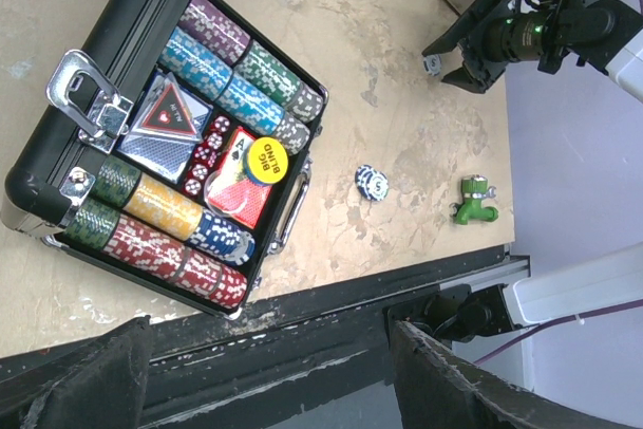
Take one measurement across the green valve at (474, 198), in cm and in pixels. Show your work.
Physical span ≈ 7.0 cm
Edges: (472, 177), (476, 219)
Apparent span = √((476 − 472)² + (219 − 177)²) = 42 px
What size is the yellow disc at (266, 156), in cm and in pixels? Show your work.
Physical span ≈ 5.0 cm
Edges: (266, 137), (266, 184)
Apparent span = 184 − 137 = 47 px
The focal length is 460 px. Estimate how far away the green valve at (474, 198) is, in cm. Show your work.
Depth = focal length × physical span / apparent span = 460 × 7.0 / 42 = 76.7 cm
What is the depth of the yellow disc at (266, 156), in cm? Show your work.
Depth = focal length × physical span / apparent span = 460 × 5.0 / 47 = 48.9 cm
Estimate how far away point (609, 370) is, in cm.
77.3
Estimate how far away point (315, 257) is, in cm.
58.4
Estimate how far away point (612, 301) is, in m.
0.491
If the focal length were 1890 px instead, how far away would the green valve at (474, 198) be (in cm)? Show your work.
Depth = focal length × physical span / apparent span = 1890 × 7.0 / 42 = 315.0 cm
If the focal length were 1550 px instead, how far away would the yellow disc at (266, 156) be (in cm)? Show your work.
Depth = focal length × physical span / apparent span = 1550 × 5.0 / 47 = 164.9 cm
